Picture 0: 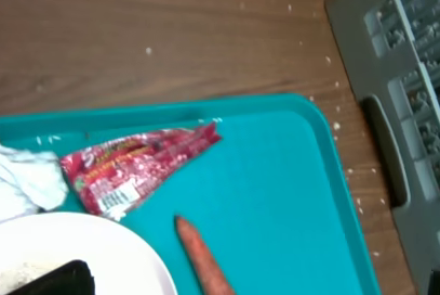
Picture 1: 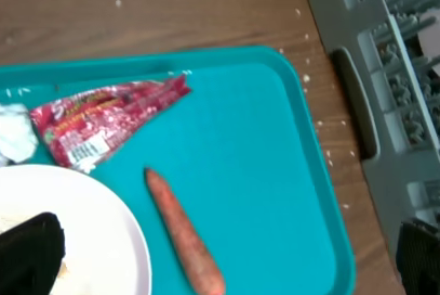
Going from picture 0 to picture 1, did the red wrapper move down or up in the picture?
up
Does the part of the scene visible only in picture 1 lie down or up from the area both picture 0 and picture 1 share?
down
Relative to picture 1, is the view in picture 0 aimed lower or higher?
higher
